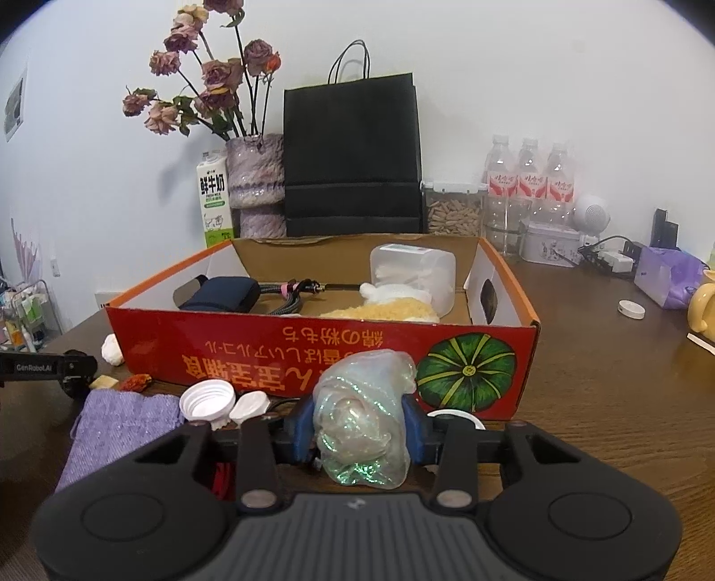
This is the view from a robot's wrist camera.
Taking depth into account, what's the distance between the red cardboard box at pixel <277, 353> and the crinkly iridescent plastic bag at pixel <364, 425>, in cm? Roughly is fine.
10
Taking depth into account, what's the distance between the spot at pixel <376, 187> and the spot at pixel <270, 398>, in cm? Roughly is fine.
45
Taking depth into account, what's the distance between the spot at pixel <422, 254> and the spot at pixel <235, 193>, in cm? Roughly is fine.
48
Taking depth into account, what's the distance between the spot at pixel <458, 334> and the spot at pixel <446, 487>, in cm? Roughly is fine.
12
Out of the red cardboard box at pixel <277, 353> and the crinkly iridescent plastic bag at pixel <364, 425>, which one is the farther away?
red cardboard box
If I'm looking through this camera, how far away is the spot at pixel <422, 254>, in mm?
315
